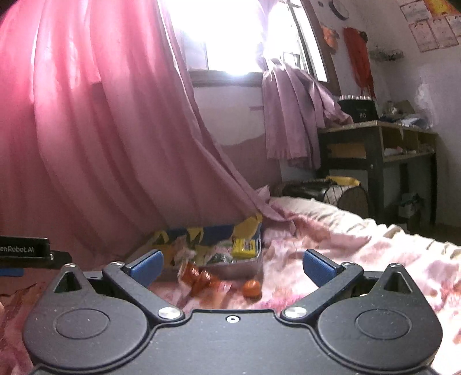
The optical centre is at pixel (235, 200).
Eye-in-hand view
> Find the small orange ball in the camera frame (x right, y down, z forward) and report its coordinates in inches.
(1.3, 6.3, 14.1)
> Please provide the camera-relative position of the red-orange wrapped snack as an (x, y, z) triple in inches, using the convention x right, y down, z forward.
(-2.3, 5.8, 15.0)
